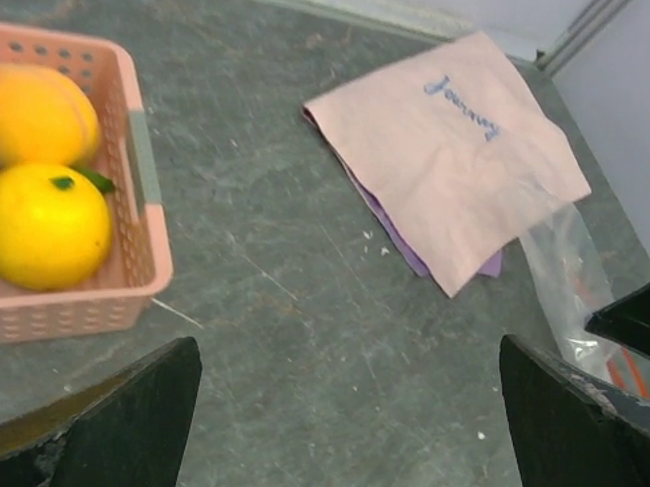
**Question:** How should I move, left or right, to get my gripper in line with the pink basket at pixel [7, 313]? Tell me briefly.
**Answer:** Going by the photo, left.

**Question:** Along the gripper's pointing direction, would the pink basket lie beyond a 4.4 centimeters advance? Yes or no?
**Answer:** Yes.

